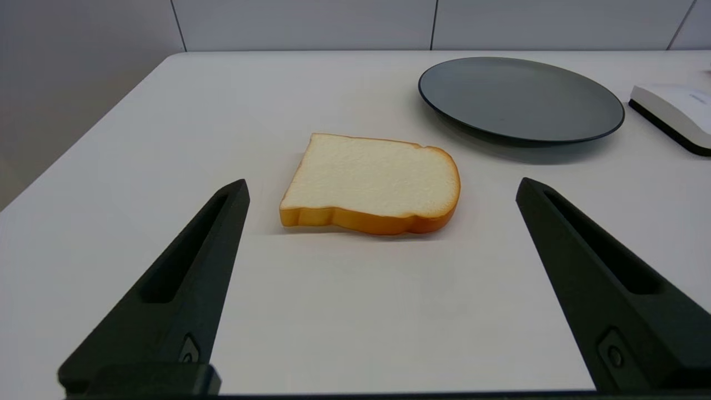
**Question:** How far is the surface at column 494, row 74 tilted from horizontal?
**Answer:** 13 deg

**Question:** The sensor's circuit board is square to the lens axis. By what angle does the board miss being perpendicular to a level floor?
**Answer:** 41 deg

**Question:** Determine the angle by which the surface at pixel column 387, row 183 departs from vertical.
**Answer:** 89 deg

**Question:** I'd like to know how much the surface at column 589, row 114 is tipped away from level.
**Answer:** 16 deg

